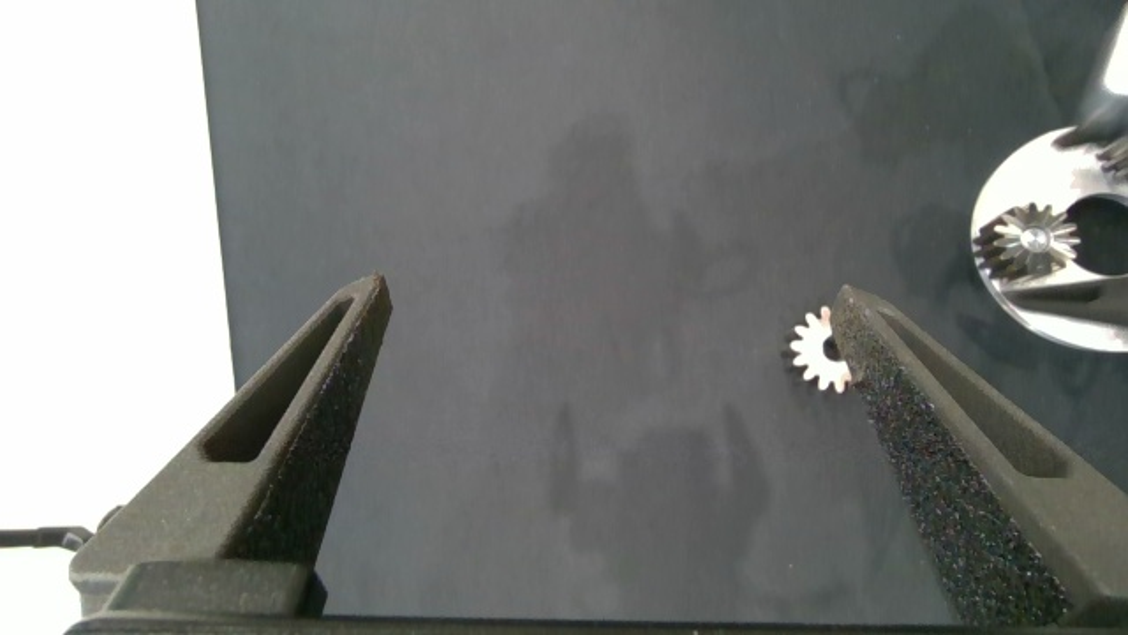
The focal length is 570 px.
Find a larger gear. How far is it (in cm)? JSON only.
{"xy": [1028, 240], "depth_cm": 32.8}
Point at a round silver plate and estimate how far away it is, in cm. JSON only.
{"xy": [1047, 175], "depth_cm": 34.9}
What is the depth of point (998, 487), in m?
0.075
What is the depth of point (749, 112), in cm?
39.3
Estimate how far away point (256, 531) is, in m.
0.069
